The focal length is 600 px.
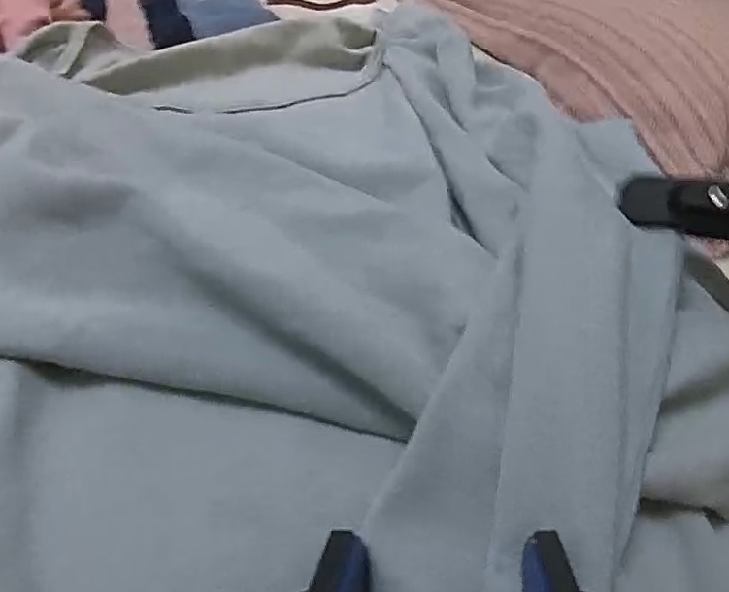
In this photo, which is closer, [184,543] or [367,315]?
[184,543]

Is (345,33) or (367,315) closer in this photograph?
(367,315)

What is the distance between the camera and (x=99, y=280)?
16.2cm

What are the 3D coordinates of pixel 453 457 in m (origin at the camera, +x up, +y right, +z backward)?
(-0.037, 0.020, -0.132)

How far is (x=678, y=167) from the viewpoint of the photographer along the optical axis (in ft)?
0.885

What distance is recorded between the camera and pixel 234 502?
0.127m

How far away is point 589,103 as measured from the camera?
1.047 feet

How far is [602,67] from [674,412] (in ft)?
0.820

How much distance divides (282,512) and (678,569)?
0.329 feet

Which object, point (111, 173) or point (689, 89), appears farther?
point (689, 89)

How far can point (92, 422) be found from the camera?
0.451ft

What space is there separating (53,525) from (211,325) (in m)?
0.066

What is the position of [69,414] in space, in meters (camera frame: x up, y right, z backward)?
(-0.027, -0.077, -0.138)

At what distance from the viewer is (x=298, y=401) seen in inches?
5.82

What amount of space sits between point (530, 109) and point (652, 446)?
17.0 cm

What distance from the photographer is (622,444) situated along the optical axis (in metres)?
0.131

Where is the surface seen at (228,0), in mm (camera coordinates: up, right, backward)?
(257, -122, -463)

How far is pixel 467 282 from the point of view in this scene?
173mm

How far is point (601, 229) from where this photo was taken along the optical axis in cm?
17.8

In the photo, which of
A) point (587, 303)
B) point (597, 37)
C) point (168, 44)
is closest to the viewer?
point (587, 303)

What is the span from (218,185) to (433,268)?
7.9cm

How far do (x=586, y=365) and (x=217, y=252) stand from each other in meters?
0.102

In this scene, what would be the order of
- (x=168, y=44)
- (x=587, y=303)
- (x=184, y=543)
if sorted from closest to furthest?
(x=184, y=543)
(x=587, y=303)
(x=168, y=44)
